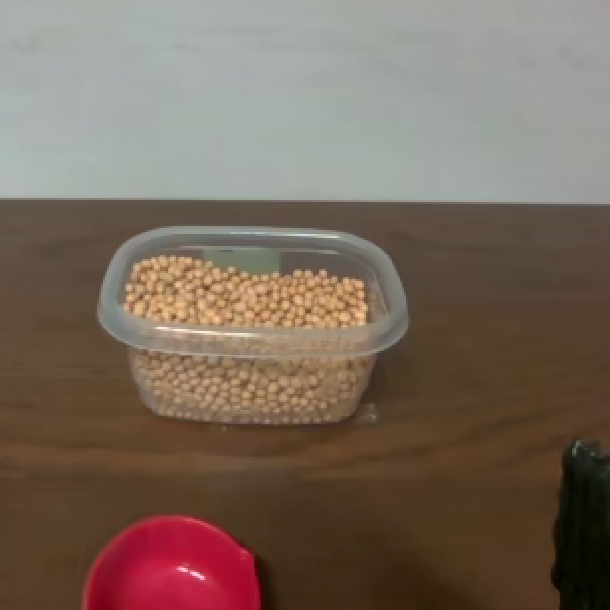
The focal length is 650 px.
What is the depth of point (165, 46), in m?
0.55
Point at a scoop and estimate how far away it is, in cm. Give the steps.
Pixel: (171, 589)
Endpoints: (88, 585), (258, 585)
Size in pixels = 258 - 88 = 170 px
Actual size ≈ 6.4 cm
Depth = focal length × actual size / size in pixels = 650 × 6.4 / 170 = 24.5 cm
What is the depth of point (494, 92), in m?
0.58
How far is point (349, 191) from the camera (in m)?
0.62
